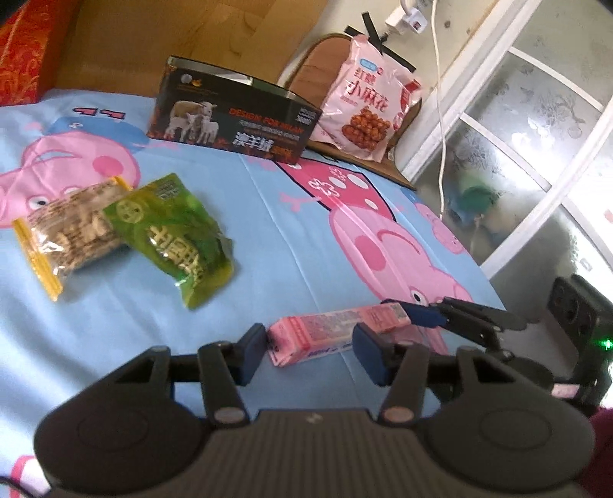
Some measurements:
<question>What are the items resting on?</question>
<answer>They are on a light blue cloth printed with pink cartoon characters.</answer>
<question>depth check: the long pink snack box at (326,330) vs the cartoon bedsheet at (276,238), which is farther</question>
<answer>The cartoon bedsheet</answer>
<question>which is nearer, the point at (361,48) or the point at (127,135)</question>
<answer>The point at (127,135)</answer>
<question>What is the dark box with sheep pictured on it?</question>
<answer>It is a dark cardboard box with red along its lower edge and printed lettering.</answer>
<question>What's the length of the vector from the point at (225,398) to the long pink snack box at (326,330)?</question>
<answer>~9.4 cm</answer>
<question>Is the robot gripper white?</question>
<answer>No, the gripper is black.</answer>
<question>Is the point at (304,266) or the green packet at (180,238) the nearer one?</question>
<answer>The green packet at (180,238)</answer>
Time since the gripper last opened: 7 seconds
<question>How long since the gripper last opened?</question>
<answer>7 seconds</answer>
